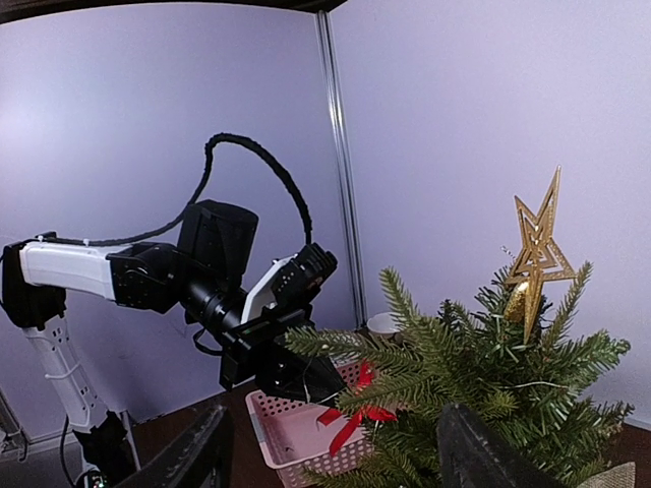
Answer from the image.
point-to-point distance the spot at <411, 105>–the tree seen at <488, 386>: 677 millimetres
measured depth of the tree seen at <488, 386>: 184 millimetres
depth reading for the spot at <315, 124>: 893 millimetres
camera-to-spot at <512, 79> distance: 524 millimetres
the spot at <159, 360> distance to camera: 707 millimetres
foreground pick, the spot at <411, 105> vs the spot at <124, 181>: the spot at <124, 181>
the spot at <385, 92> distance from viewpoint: 777 millimetres
